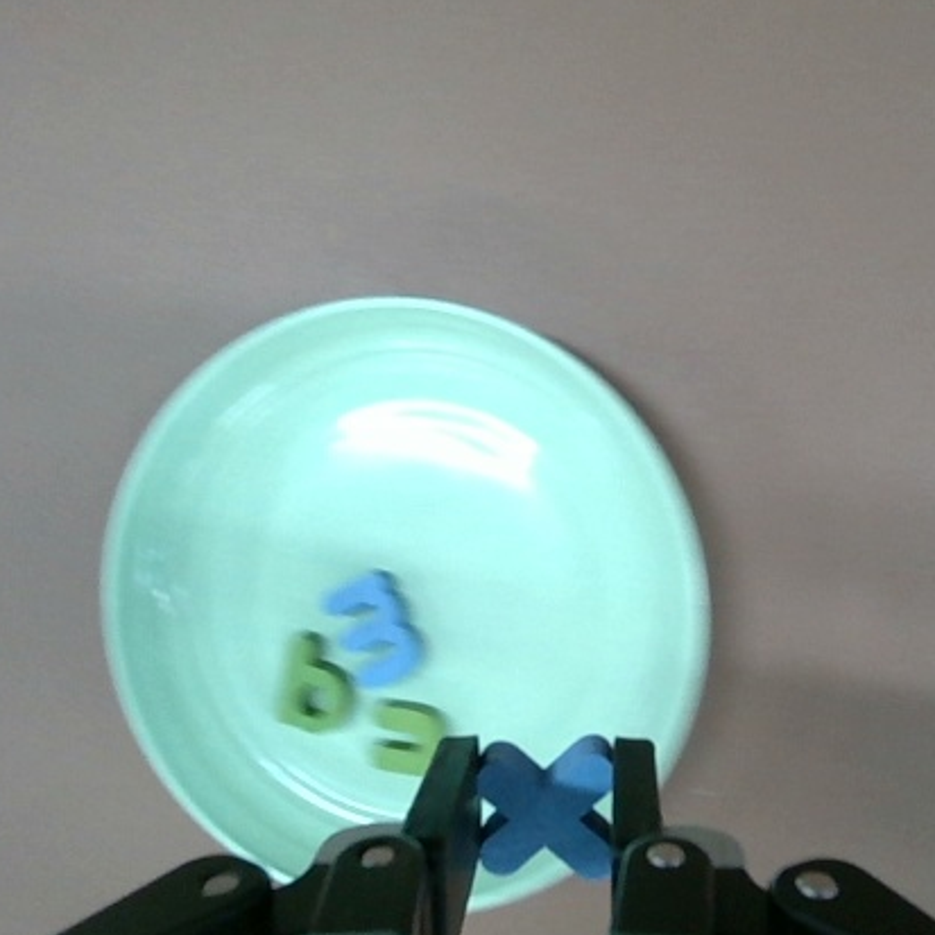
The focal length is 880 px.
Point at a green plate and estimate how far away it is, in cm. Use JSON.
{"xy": [422, 444], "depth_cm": 29.8}
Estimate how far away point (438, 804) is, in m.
0.135
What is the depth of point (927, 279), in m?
0.276
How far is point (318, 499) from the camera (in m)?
0.304
